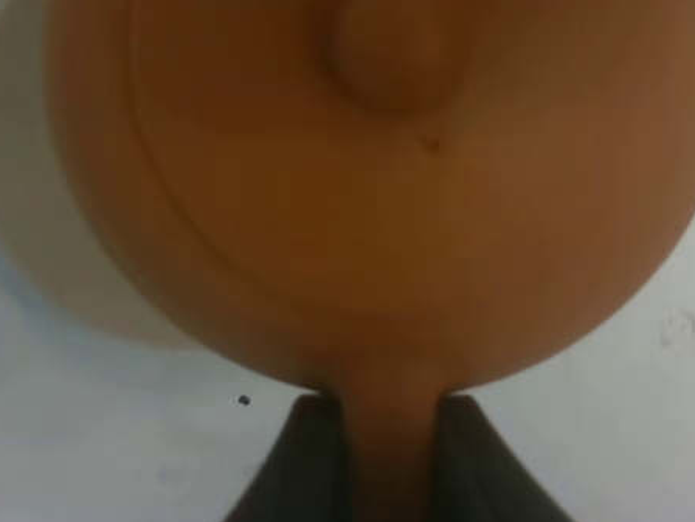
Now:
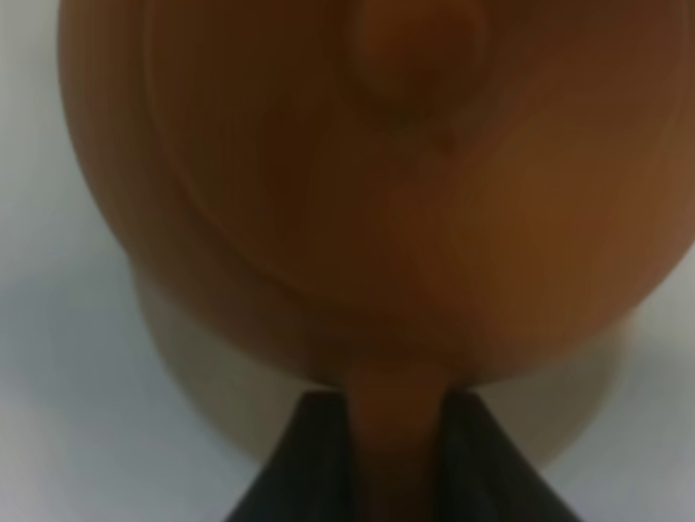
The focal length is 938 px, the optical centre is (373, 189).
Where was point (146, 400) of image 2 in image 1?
out of view
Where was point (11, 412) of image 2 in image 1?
out of view
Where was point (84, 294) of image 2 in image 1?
out of view
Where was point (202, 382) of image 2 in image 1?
[15, 243]
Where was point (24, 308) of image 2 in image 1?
out of view
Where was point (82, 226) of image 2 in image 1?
out of view
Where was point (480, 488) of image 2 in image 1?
on the gripper
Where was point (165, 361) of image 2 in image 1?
out of view
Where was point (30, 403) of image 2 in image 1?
out of view
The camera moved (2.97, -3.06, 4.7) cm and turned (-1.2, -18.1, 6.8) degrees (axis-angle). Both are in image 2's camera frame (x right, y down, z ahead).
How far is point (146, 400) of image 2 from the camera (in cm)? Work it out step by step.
In image 1: out of view, so can't triangulate
Depth: about 22.9 cm
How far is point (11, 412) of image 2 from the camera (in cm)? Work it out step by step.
In image 1: out of view, so can't triangulate
Depth: about 24.3 cm
